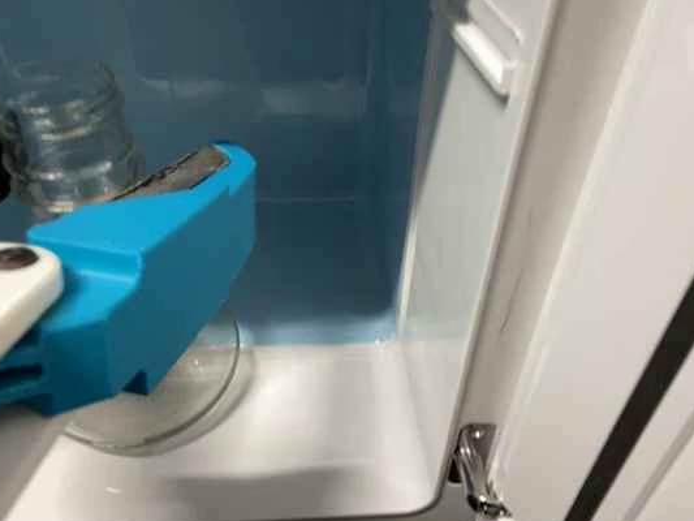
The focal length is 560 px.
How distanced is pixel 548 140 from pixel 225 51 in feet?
0.718

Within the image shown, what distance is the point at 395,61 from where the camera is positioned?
0.249 meters

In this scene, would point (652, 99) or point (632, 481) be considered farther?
point (632, 481)

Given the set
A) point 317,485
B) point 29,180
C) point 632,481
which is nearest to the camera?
point 632,481

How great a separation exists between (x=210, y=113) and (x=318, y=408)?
0.171m

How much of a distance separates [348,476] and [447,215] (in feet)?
0.367

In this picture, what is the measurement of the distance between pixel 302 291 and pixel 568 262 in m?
0.182

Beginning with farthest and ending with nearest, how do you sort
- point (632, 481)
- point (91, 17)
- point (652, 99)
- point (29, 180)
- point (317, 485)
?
point (91, 17), point (317, 485), point (29, 180), point (632, 481), point (652, 99)

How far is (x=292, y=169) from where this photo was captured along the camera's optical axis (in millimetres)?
337

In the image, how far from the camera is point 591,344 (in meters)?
0.133

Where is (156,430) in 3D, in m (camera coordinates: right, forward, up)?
(-0.074, 0.227, -0.067)

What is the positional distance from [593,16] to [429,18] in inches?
3.60

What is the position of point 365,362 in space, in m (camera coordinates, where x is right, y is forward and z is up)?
(0.008, 0.263, -0.047)

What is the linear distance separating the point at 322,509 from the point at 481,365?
9.0 cm

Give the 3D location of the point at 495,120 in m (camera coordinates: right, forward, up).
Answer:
(0.036, 0.135, 0.034)

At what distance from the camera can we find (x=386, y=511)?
0.214 metres

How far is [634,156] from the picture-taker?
109 millimetres

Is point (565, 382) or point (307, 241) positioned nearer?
point (565, 382)

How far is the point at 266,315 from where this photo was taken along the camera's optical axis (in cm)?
28.4

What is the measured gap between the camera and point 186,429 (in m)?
0.233

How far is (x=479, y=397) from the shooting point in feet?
0.586

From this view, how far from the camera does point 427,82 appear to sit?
0.636 ft

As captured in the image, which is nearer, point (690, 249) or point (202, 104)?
point (690, 249)
